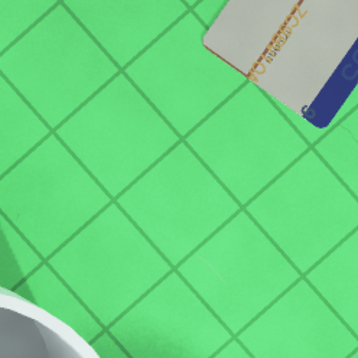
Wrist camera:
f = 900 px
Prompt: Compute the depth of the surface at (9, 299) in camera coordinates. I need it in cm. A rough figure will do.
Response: Approx. 21cm

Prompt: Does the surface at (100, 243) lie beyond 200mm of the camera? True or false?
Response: True

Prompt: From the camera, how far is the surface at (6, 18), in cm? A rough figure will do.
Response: Approx. 31cm

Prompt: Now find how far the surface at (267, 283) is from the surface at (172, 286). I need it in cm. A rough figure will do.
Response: Approx. 3cm

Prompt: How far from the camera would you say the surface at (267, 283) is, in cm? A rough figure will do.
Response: Approx. 33cm

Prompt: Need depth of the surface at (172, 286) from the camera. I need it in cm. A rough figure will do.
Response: Approx. 33cm

